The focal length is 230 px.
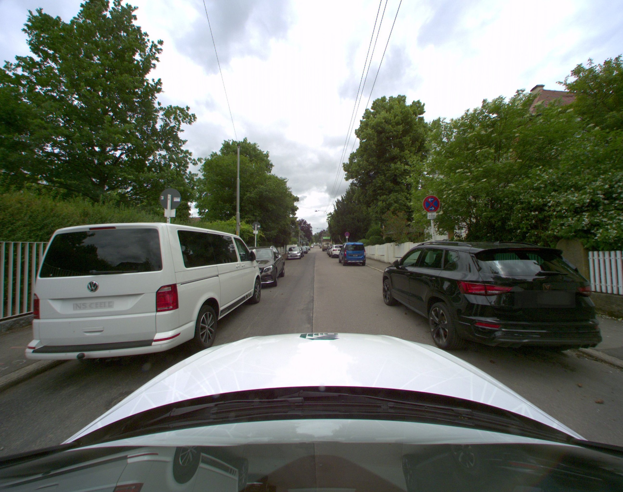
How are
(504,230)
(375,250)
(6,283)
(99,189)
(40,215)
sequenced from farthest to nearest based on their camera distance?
(375,250)
(99,189)
(504,230)
(40,215)
(6,283)

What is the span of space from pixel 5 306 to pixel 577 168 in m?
12.0

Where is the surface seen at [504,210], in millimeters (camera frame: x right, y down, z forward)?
(5403, -980, 6688)

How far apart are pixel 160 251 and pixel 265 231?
20933 millimetres

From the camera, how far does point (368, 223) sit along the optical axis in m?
44.2

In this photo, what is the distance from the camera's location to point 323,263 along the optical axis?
1969 centimetres

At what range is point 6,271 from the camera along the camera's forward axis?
439 centimetres

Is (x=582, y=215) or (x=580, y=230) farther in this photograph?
(x=580, y=230)

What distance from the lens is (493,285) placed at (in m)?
2.94

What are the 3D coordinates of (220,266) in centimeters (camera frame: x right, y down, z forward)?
(-175, 39, 430)

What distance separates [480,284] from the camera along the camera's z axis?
3002 millimetres

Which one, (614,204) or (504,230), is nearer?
(614,204)

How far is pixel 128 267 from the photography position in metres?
2.85

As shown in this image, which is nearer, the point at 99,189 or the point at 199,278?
the point at 199,278

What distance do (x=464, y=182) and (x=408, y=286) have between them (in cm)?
467

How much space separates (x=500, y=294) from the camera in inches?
114

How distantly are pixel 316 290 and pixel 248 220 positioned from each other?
14869mm

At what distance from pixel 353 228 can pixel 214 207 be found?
2455 cm

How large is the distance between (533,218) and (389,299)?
4345mm

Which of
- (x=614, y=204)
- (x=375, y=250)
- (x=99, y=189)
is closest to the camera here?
(x=614, y=204)

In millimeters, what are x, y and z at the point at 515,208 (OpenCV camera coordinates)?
(5495, -970, 6412)

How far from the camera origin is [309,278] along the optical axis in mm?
11163

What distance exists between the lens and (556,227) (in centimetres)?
538
